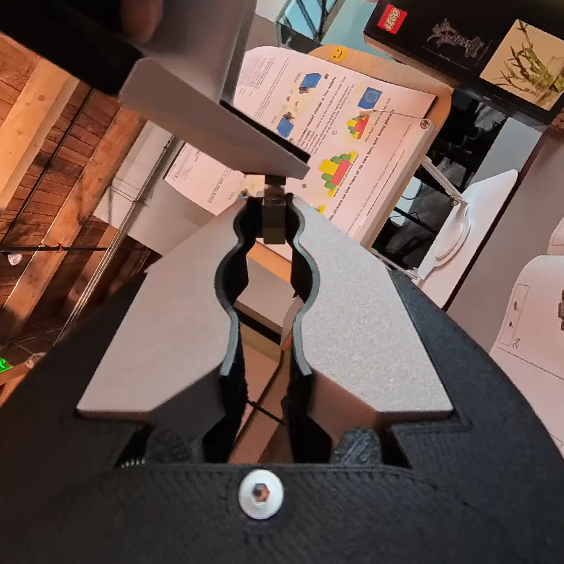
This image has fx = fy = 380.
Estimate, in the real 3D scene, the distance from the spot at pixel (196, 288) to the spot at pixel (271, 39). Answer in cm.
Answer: 516.3
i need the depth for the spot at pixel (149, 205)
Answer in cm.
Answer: 469.5
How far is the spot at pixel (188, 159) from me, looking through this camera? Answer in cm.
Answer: 64.6
